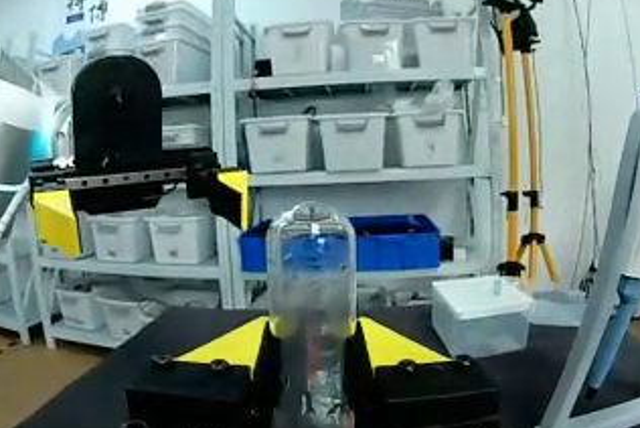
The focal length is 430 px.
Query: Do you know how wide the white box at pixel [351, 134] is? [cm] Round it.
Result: The estimated width of the white box at pixel [351, 134] is 25 cm.
